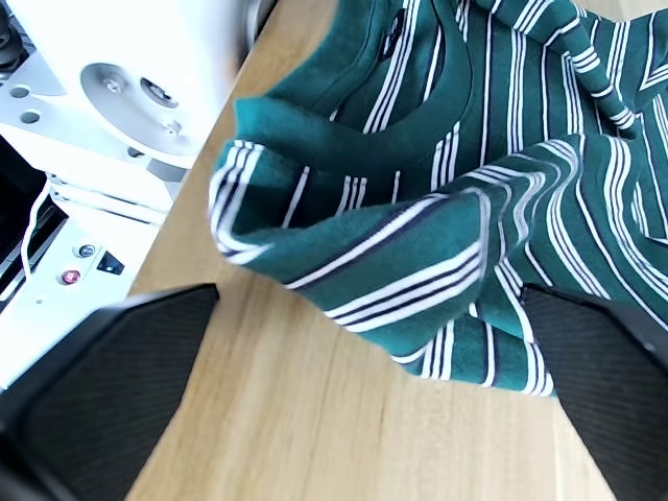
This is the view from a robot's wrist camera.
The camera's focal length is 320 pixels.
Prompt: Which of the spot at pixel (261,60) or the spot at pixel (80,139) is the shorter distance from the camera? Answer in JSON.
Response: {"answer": "spot at pixel (261,60)"}

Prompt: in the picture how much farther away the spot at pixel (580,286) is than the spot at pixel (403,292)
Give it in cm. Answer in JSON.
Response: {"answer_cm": 4.4}

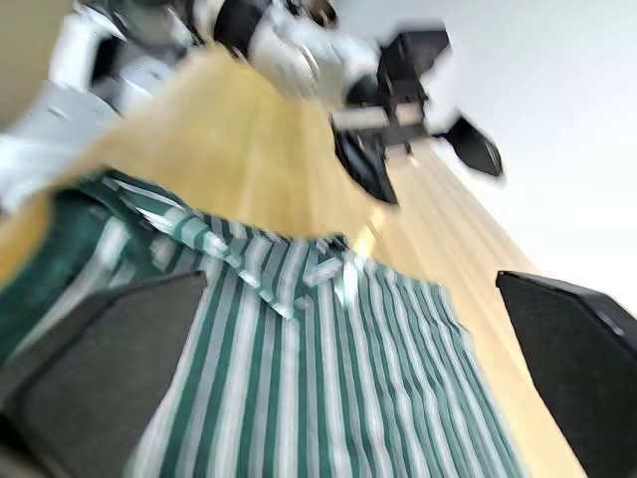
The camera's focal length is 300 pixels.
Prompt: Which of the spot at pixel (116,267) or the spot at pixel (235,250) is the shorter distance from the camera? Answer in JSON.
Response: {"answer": "spot at pixel (116,267)"}

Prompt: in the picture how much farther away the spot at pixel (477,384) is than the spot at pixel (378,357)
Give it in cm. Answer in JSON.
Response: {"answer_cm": 5.7}

